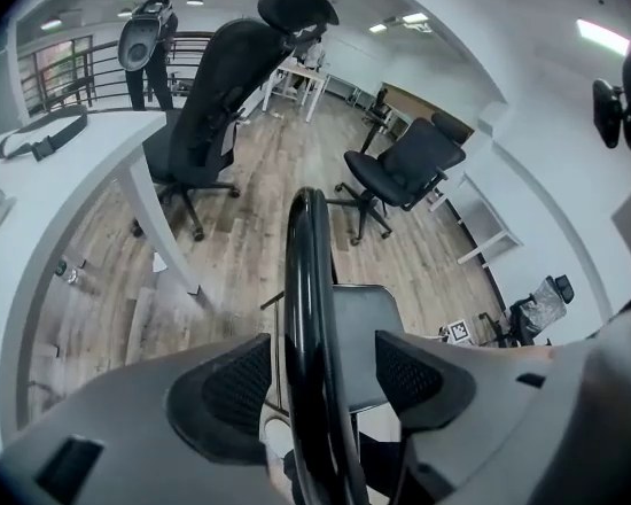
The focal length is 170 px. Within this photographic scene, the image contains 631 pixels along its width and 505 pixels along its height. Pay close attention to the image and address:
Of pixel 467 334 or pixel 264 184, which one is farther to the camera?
pixel 264 184

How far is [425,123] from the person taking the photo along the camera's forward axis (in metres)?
1.058

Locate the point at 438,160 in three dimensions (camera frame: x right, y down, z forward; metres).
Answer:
(0.927, -0.703, 1.036)

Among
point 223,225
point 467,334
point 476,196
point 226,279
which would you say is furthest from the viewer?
point 476,196

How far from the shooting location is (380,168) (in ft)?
3.873

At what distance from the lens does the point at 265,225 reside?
3.577 ft

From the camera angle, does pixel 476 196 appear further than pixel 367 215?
Yes

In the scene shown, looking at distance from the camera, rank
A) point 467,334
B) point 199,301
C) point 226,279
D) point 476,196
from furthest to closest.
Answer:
point 476,196 → point 226,279 → point 199,301 → point 467,334

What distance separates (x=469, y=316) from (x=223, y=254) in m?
2.208

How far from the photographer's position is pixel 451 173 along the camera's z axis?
255.7 cm

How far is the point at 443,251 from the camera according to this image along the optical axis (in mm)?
1727

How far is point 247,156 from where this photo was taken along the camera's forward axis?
140.3 centimetres

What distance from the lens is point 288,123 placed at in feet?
6.971

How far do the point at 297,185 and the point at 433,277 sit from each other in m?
1.496

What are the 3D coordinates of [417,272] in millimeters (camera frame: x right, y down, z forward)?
(889, 179, 1373)

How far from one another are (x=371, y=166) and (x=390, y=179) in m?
0.183

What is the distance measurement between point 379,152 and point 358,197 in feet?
6.991

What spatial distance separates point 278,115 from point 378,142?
2.137m

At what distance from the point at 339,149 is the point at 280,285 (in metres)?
2.062

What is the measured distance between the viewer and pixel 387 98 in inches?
162.55

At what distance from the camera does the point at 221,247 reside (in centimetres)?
91.0

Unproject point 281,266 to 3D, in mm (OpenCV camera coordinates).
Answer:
(-194, 82, 982)

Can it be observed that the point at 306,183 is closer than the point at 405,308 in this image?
No
